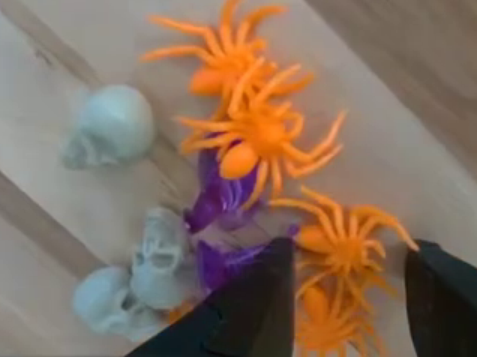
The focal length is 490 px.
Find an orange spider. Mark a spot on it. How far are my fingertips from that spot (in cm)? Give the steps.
Where the fingertips would meet: pixel (358, 257), depth ≈ 10.9 cm
Orange spider: pixel (252, 137), depth ≈ 9.8 cm
Forward = object depth − fingertip depth = 9.8 − 10.9 = -1.1 cm
Right of the fingertips ≈ -2.2 cm
Down from the fingertips ≈ -2.6 cm
Straight-line distance = √(forward² + right² + down²) = √((-1.1)² + (-2.2)² + (-2.6)²) = 3.6 cm
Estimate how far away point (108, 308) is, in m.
0.12
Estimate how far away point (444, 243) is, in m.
0.10
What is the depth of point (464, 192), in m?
0.10
